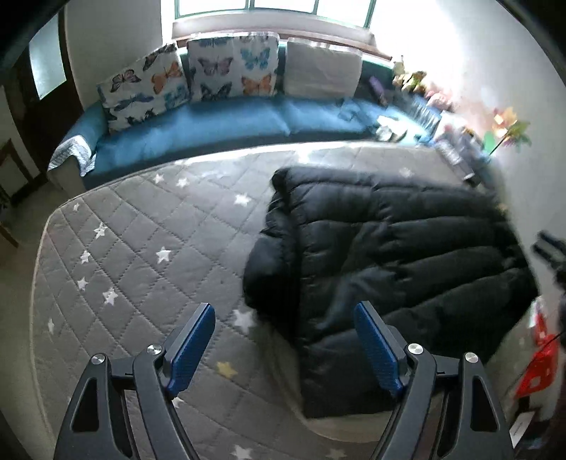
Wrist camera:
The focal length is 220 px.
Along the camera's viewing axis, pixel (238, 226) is 33.9 centimetres out.
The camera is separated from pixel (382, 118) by 137.4 centimetres.
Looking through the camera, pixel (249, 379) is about 23.3 centimetres away.
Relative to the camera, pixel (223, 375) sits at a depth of 23.0 centimetres.
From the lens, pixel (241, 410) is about 21.6 centimetres away.
